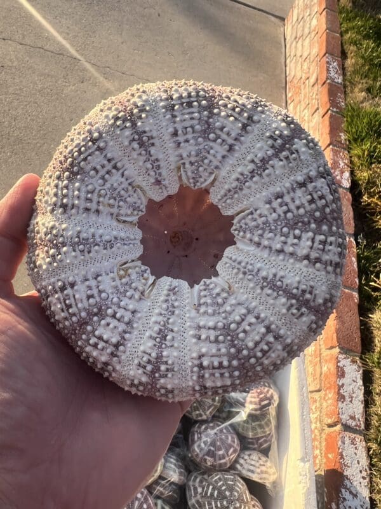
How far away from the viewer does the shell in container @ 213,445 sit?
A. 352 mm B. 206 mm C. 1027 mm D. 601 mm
D
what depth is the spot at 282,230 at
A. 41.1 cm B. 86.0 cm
A
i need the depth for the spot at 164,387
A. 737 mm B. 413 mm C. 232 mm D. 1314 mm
B
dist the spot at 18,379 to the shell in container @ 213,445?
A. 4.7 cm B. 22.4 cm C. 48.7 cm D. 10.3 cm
B
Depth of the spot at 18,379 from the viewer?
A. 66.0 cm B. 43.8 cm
B
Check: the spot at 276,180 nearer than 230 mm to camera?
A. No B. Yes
A
